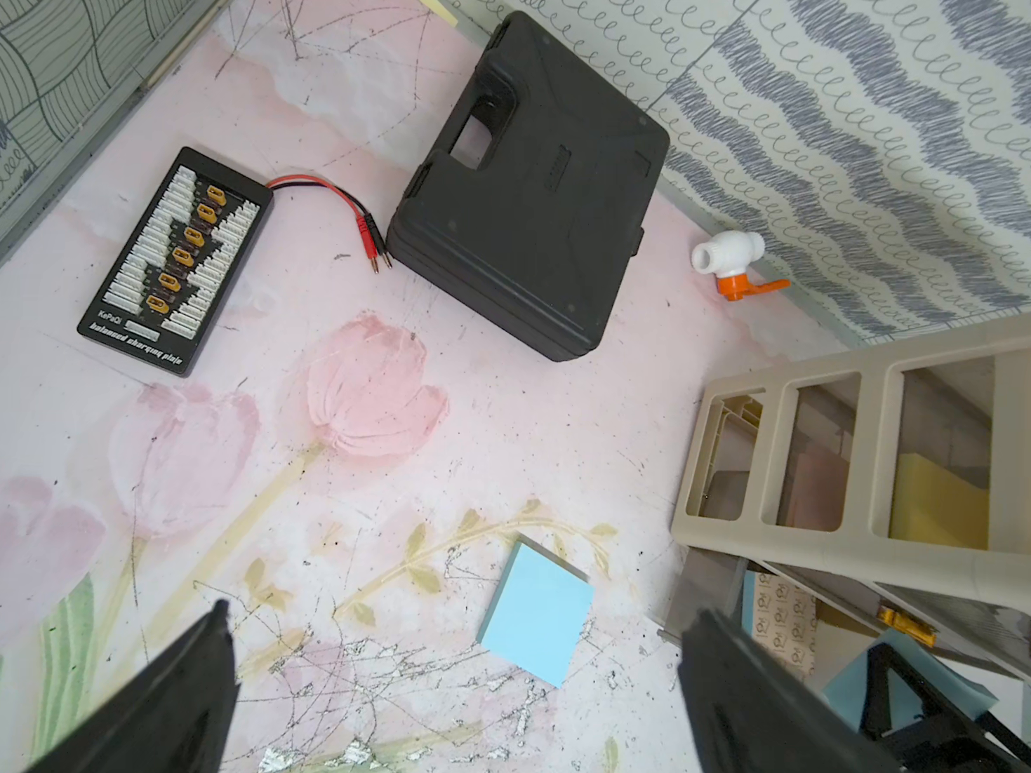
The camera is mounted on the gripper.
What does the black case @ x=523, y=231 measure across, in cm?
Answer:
18.7 cm
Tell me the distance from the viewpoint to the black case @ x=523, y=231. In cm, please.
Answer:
36.6 cm
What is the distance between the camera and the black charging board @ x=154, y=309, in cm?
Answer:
31.5 cm
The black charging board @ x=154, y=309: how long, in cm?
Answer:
14.2 cm
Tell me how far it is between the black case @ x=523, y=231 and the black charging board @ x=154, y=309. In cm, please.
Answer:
26.5 cm
